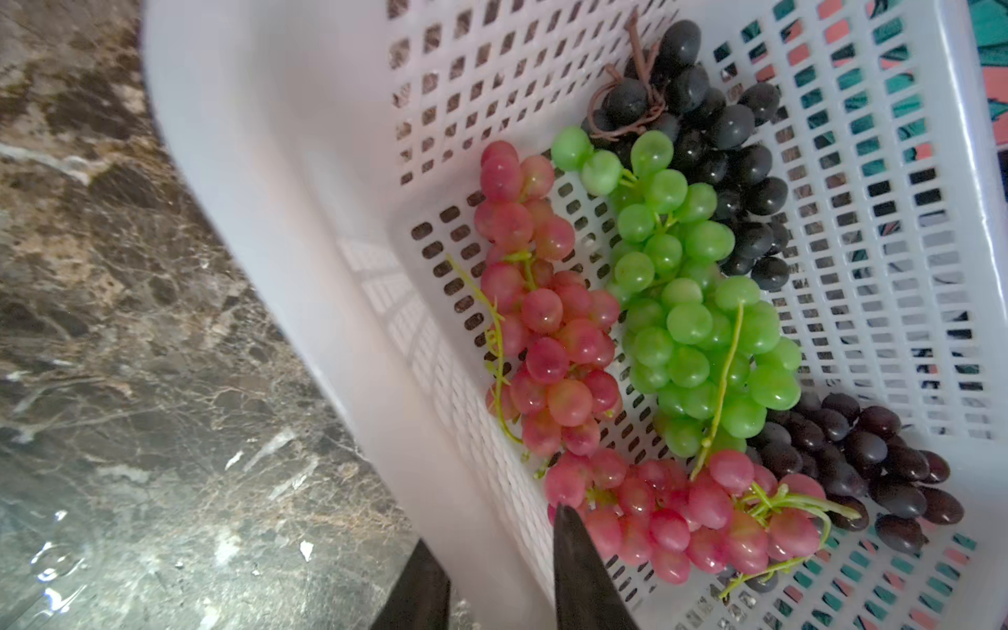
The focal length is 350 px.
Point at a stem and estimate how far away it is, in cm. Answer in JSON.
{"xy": [722, 381], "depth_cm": 14.9}
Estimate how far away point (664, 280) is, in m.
0.160
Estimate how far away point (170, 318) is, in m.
0.140
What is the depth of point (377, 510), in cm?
17.1
